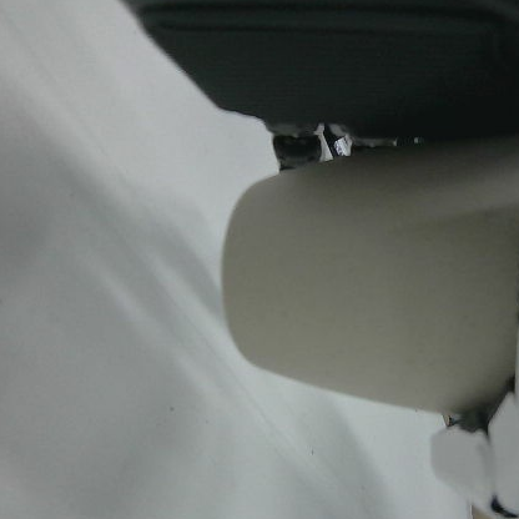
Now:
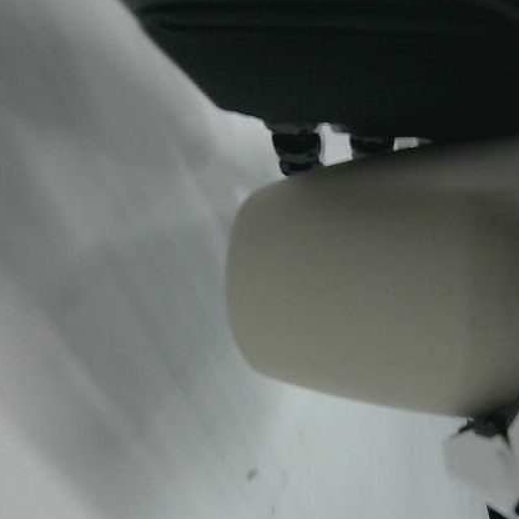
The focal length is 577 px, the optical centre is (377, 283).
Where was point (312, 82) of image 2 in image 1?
on the gripper
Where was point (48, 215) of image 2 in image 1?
out of view
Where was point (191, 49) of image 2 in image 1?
on the gripper
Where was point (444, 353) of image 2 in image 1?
moved
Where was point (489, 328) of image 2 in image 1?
moved
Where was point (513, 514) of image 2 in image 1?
on the gripper
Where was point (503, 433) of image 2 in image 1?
on the gripper
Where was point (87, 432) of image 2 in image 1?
out of view
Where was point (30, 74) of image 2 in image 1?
out of view
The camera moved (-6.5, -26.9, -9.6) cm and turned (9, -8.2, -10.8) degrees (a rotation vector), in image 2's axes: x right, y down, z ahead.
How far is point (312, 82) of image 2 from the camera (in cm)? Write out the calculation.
Same point in image 1: it moves with the camera, so can't triangulate
Depth ≈ 9.1 cm
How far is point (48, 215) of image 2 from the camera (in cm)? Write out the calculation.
Same point in image 1: out of view, so can't triangulate
Depth ≈ 15.7 cm
